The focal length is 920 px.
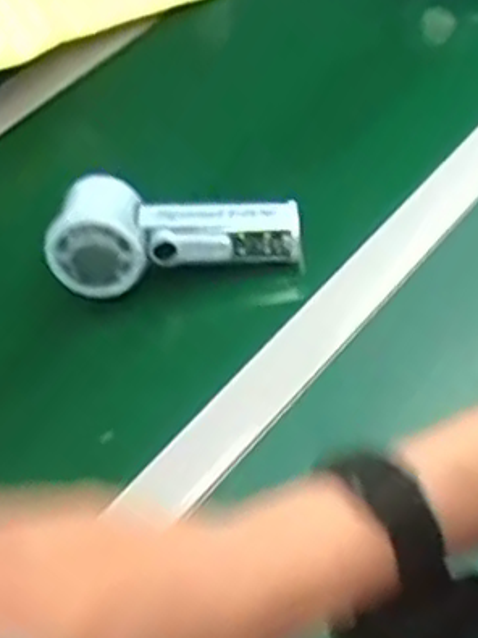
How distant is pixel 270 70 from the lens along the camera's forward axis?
3.601 ft

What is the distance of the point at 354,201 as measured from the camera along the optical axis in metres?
1.191

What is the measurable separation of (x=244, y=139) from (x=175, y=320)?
2.048 feet

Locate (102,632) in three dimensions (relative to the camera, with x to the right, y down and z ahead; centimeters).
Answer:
(-4.2, 9.7, 28.3)

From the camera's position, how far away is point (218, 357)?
647 millimetres

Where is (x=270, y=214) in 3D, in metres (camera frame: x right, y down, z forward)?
(0.021, -0.066, 0.601)

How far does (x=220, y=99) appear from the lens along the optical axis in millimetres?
1183

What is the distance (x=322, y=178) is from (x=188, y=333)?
1.974 ft

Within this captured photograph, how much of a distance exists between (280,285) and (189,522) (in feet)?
1.062

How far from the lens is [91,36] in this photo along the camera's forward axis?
2.504 feet

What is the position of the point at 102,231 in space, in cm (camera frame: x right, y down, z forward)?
(-8.1, -5.1, 57.8)

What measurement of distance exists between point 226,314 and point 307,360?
18.7cm

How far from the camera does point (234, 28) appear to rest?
1.084m

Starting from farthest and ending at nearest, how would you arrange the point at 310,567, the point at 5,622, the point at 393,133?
the point at 393,133
the point at 310,567
the point at 5,622

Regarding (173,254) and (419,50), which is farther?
(419,50)

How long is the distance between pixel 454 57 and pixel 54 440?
540 millimetres

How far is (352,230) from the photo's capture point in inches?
48.41

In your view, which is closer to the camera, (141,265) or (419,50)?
(141,265)

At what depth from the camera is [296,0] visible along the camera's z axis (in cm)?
98.9

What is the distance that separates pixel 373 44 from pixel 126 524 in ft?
2.482

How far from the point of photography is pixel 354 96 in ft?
3.441

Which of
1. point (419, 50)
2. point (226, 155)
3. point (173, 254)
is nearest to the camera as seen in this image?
point (173, 254)

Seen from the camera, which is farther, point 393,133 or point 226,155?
point 226,155
